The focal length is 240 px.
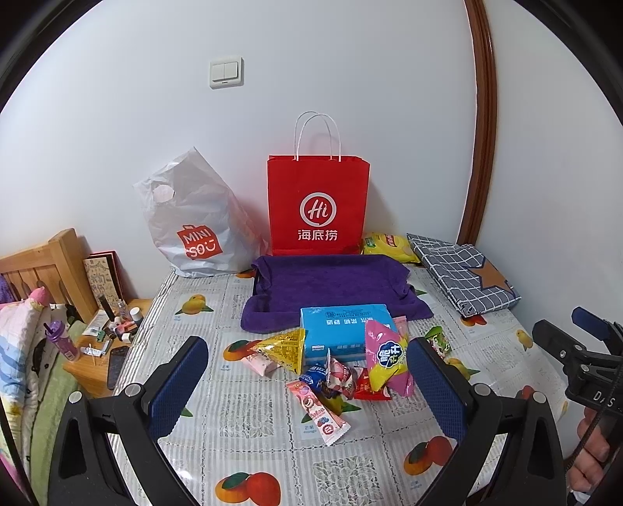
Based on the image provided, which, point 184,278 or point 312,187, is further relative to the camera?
point 184,278

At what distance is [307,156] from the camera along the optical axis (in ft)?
1.779

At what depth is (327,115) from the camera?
0.533 m

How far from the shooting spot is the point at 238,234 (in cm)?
52.8

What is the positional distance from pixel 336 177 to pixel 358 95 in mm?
275

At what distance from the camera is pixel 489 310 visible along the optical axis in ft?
1.484

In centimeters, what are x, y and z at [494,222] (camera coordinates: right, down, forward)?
(62.4, -16.2, 60.7)

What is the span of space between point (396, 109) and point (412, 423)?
73.3 cm

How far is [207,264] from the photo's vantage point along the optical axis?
1.795 ft

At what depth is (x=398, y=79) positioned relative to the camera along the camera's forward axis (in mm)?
479

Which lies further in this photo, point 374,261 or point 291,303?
point 374,261

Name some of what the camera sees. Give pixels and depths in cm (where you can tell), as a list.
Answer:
- cluttered nightstand (101,343)
- red paper bag (317,206): 53.9 cm
- pink stick pack (317,413): 27.7 cm
- white Miniso plastic bag (195,225): 47.3 cm
- yellow triangular packet (286,348): 34.3 cm
- blue box (345,327): 36.8 cm

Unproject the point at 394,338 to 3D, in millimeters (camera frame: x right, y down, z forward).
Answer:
(125, 98, 320)

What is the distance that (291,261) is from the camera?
596mm

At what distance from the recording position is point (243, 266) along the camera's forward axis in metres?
0.583

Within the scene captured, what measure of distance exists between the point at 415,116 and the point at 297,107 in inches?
13.58

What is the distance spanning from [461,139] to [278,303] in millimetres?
763

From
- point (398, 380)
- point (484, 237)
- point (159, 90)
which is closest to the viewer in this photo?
point (398, 380)
